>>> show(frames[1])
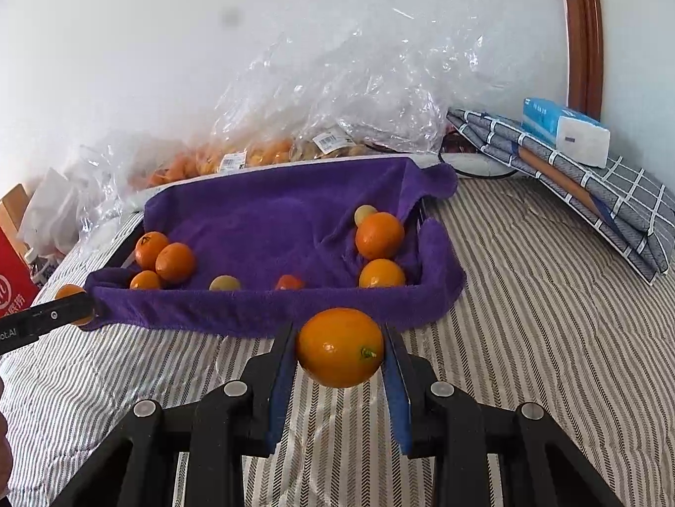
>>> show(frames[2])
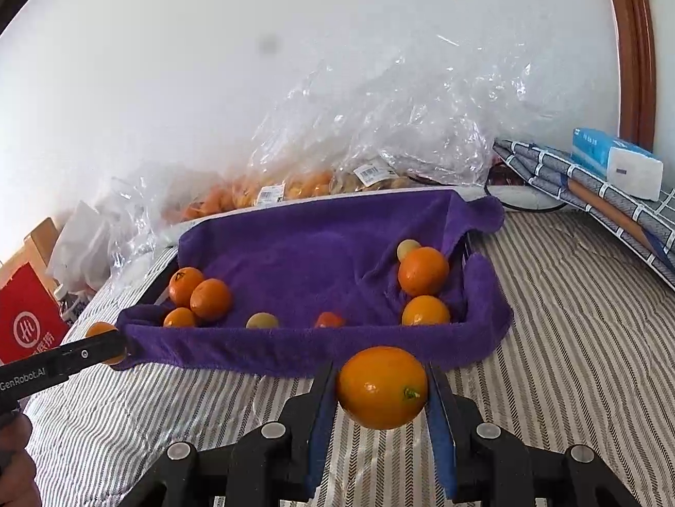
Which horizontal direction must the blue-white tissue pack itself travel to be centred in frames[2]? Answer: left
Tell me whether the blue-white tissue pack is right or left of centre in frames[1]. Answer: right
